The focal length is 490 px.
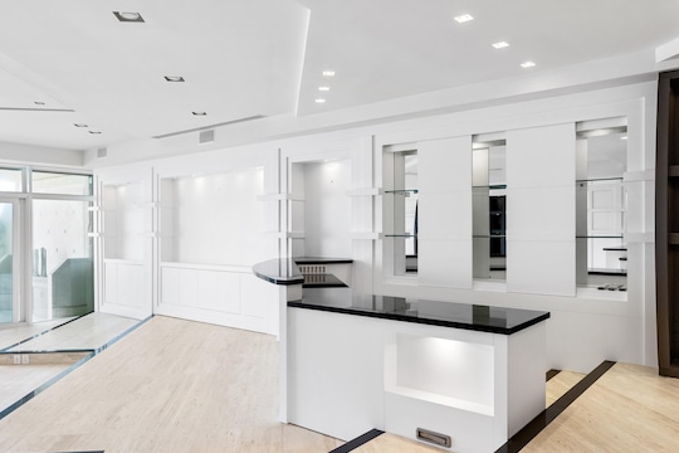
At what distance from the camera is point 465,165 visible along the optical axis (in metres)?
4.97

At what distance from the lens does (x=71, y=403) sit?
4.19m

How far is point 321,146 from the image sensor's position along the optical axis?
616cm

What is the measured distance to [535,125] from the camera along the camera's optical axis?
179 inches

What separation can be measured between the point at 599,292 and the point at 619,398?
1214 mm

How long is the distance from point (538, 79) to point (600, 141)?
0.90 m

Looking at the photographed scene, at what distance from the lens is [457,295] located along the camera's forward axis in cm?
502

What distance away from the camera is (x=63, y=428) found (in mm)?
3661

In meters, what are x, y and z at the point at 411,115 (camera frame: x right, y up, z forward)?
(0.75, 1.16, 5.17)

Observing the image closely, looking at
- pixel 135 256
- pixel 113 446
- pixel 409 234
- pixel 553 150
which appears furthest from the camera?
pixel 135 256

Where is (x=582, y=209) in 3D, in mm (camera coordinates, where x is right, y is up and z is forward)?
(2176, 150, 4450)

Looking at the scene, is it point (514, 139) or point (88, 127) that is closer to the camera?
point (514, 139)

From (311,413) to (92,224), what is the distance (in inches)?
294

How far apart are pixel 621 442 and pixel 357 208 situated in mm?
3644

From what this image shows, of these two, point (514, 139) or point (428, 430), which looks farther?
point (514, 139)

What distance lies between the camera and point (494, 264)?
4975 mm

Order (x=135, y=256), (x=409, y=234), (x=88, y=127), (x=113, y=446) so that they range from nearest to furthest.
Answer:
1. (x=113, y=446)
2. (x=409, y=234)
3. (x=88, y=127)
4. (x=135, y=256)

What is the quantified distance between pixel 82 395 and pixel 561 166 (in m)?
4.80

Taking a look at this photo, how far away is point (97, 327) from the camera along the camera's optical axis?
7695mm

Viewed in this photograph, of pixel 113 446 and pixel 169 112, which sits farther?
pixel 169 112

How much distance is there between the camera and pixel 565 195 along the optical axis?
4418 millimetres

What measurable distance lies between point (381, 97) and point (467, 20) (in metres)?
1.90

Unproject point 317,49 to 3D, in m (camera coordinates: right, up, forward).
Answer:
(-0.17, 1.34, 3.75)
